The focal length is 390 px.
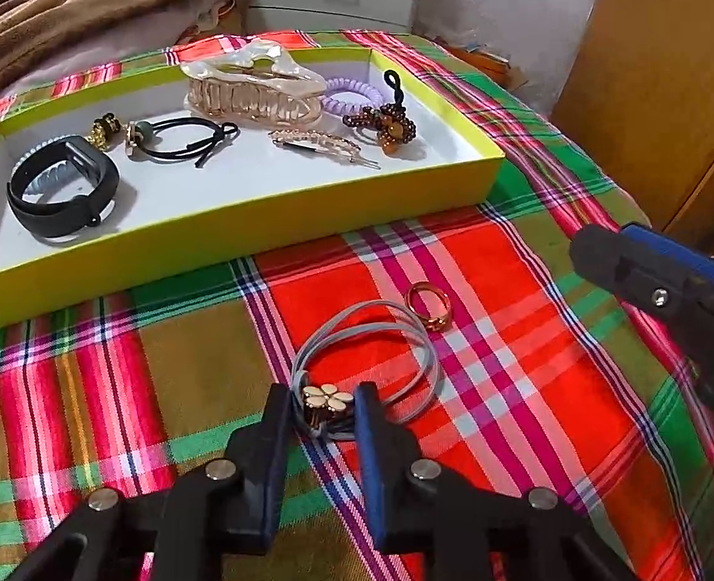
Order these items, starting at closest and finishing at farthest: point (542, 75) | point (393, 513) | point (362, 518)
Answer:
1. point (393, 513)
2. point (362, 518)
3. point (542, 75)

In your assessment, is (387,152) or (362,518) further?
(387,152)

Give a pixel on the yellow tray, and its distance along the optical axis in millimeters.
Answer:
(225,233), 139 millimeters

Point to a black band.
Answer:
[64,189]

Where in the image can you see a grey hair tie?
[389, 324]

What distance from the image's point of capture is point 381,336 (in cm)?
14.8

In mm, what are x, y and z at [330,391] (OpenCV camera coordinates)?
(-8, 32, 121)

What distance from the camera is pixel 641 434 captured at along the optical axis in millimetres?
138

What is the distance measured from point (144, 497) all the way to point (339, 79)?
0.283 meters

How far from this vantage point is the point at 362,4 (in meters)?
0.696

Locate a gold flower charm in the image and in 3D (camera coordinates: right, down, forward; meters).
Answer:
[327, 399], at (-0.009, 0.034, 0.118)

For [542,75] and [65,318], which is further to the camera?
[542,75]

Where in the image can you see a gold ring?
(428, 300)

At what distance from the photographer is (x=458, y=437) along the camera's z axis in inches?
5.08

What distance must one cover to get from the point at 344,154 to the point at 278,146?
38mm

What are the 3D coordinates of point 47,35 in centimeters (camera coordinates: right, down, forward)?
(-42.9, -37.2, 32.6)

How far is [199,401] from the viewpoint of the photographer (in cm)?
12.0

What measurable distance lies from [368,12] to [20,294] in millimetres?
884

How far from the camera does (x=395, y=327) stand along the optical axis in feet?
0.493

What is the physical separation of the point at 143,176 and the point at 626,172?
1.162 m

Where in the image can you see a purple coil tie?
(351,97)

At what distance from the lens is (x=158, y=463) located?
10.4 cm

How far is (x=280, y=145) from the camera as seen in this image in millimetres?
207
